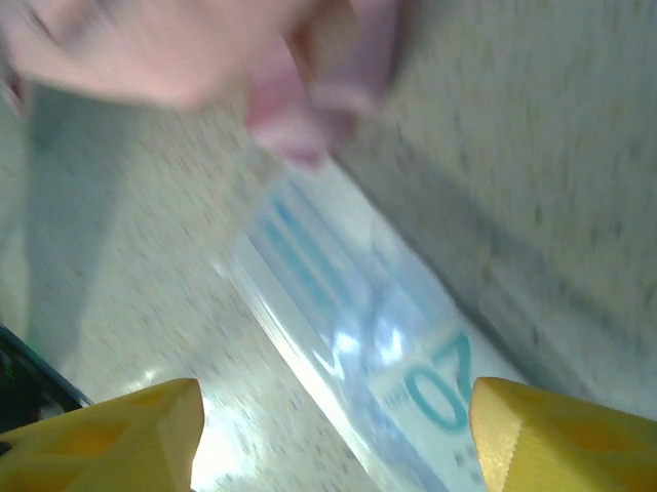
1. please estimate depth for pixel (557, 219)
Roughly is fine.
roughly 0.11 metres
2. pixel (379, 257) further from lens than pixel (597, 119)
(Y/N)
Y
3. the depth at pixel (464, 72)? Roughly is fine.
roughly 0.12 metres
4. quick check: pixel (574, 377) or pixel (59, 97) closer to cam?
pixel (574, 377)
5. What is the distance between the camera and pixel (604, 118)? Roughly is fine.
roughly 0.10 metres
6. Tell me how far it is between pixel (557, 219) and pixel (574, 377). Roughly is fine.
roughly 0.05 metres
7. Between pixel (464, 72) and pixel (604, 118), what's the distance? Roughly is fine.
roughly 0.04 metres
